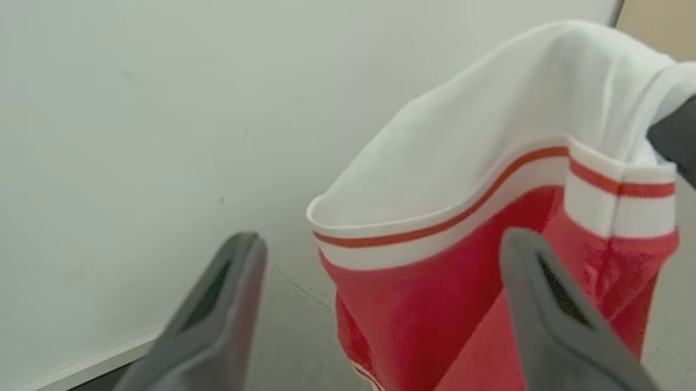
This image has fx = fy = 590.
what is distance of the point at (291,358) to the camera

21.0 inches

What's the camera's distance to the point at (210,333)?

3.5 inches

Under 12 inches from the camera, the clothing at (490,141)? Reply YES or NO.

YES

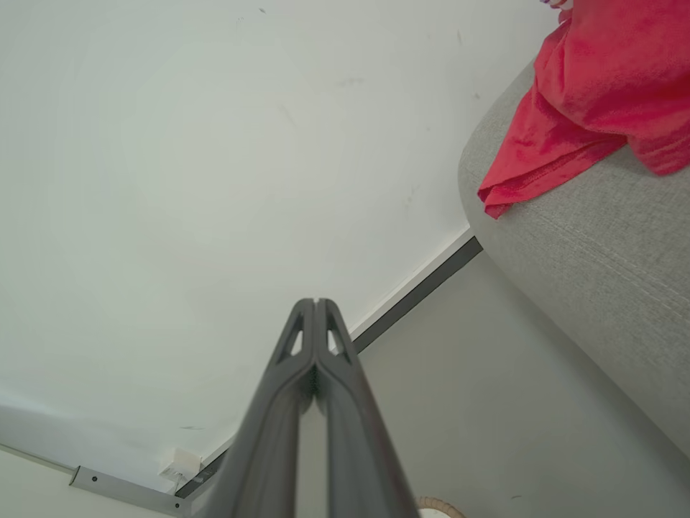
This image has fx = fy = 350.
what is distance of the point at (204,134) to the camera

22.9 inches

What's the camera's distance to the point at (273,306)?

30.2 inches

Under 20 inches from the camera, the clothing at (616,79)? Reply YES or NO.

YES

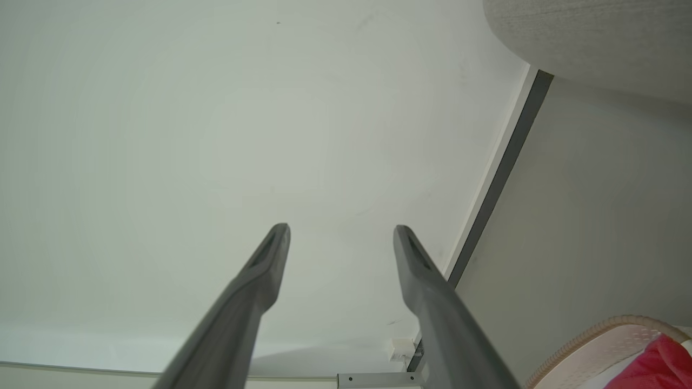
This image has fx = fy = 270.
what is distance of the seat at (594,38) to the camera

7.4 inches

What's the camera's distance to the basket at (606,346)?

13.1 inches

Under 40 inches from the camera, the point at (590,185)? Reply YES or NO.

YES

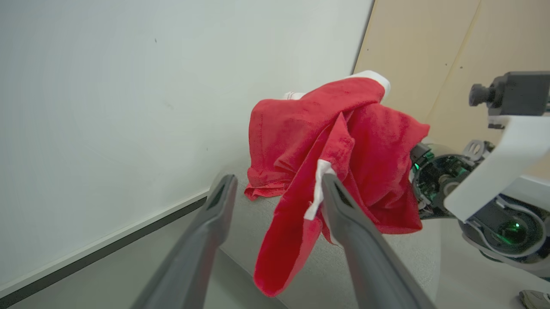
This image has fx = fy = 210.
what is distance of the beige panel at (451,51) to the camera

40.8 inches

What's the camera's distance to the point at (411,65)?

50.2 inches

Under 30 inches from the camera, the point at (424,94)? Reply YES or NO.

NO

